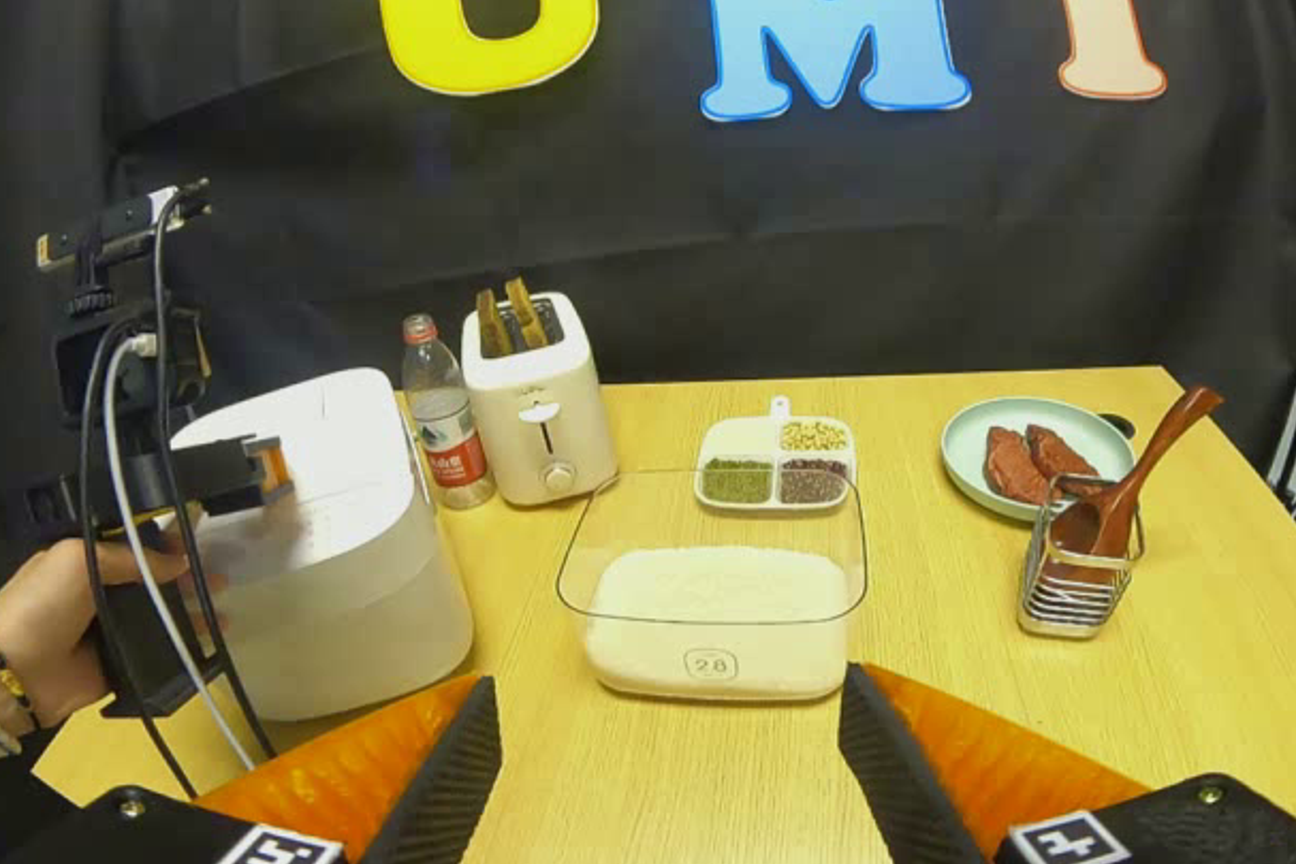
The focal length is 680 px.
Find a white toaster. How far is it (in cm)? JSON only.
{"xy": [536, 404], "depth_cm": 60.5}
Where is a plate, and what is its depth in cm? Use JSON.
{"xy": [1010, 410], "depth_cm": 67.5}
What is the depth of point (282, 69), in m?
0.728
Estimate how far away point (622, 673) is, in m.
0.435
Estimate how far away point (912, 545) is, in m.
0.549
